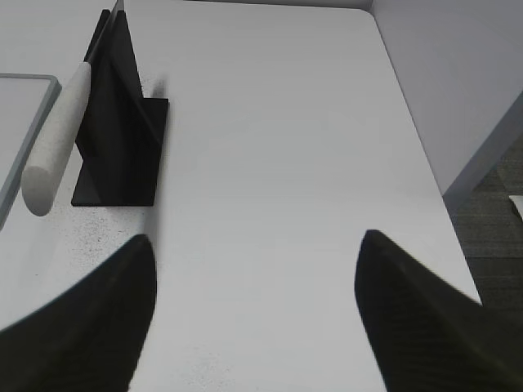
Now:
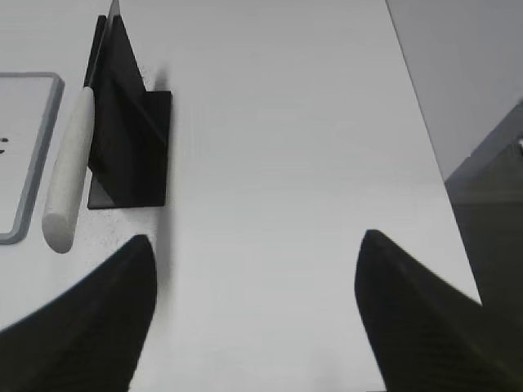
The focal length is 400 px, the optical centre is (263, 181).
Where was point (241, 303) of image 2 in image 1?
[229, 307]
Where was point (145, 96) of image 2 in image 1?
[142, 98]
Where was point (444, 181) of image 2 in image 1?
[442, 194]
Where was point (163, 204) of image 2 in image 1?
[151, 204]
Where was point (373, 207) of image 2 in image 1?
[370, 216]
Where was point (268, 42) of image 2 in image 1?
[267, 64]
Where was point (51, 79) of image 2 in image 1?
[49, 81]
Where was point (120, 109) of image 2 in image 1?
[116, 99]
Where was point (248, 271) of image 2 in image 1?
[238, 274]
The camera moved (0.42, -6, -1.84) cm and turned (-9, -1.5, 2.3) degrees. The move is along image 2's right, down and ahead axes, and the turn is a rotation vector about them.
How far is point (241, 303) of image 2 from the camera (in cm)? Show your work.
Match in image 1: (229, 307)
Lens distortion: small
Without the rotation = (229, 307) rotated by (9, 1.5, -2.3) degrees = (244, 242)
Disparity in y = 242 - 303 = -61 px
Pixels from centre = 242 - 181 = 61 px
Depth = (focal length * move down - pixels from centre * move ahead) / disparity = (400 * (-6) - 61 * (-1.84)) / (-61) = (-2400 - (-112.24)) / (-61) = -2287.76 / (-61) = 37.5 cm
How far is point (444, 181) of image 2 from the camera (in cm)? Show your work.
Match in image 1: (442, 194)
Lens distortion: small
Without the rotation = (442, 194) rotated by (9, 1.5, -2.3) degrees = (455, 123)
Disparity in y = 123 - 181 = -58 px
Pixels from centre = 123 - 181 = -58 px
Depth = (focal length * move down - pixels from centre * move ahead) / disparity = (400 * (-6) - (-58) * (-1.84)) / (-58) = (-2400 - 106.72) / (-58) = -2506.72 / (-58) = 43.2 cm
